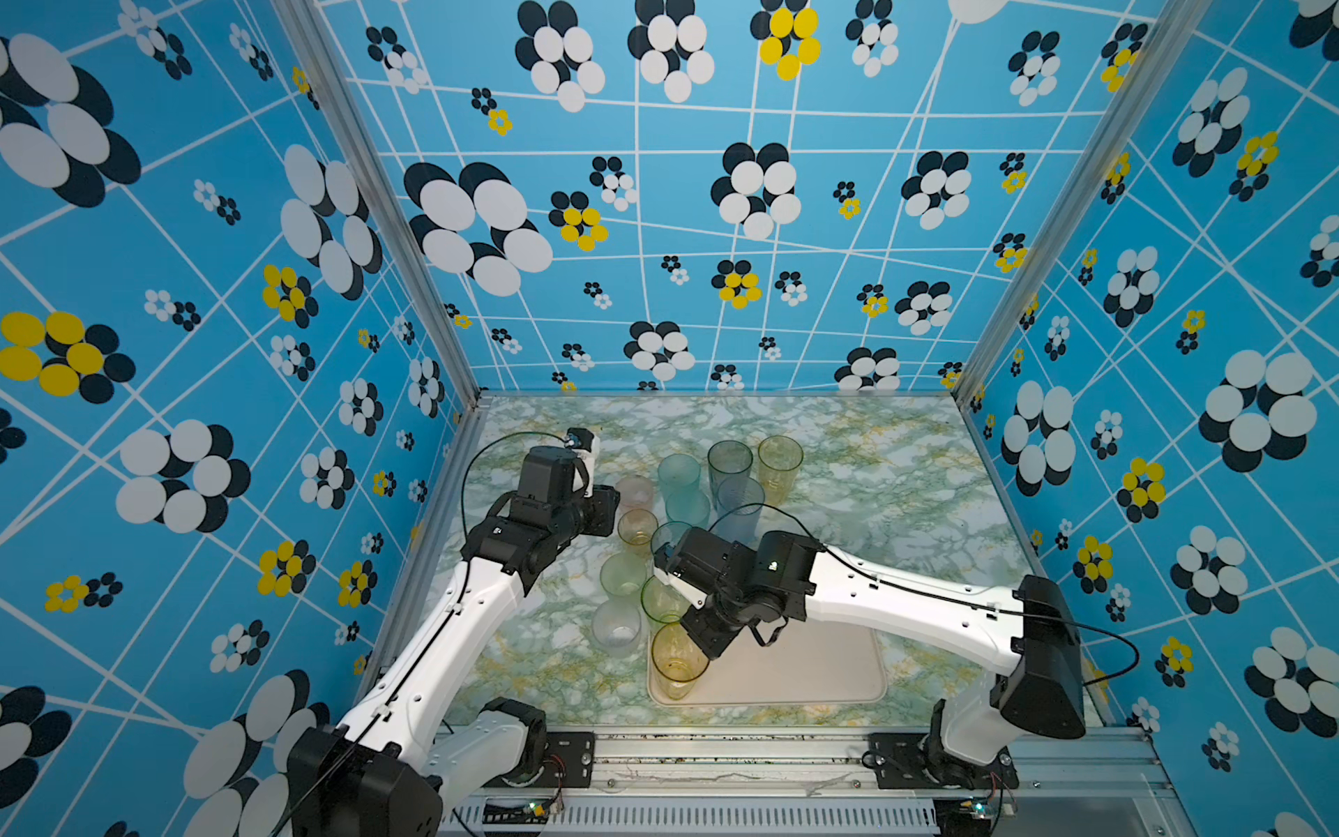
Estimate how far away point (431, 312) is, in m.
1.057
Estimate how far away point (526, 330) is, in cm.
113.7
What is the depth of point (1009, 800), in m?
0.705
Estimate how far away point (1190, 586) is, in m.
0.707
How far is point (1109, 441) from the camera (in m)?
0.845
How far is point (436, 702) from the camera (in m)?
0.437
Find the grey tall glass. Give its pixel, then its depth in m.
(737, 457), 0.947 m
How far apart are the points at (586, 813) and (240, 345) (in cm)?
76.4
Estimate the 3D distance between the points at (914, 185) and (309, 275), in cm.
98.0
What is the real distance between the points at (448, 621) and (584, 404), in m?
0.788
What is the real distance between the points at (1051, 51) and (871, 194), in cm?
29.1
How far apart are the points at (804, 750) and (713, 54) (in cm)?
104.4
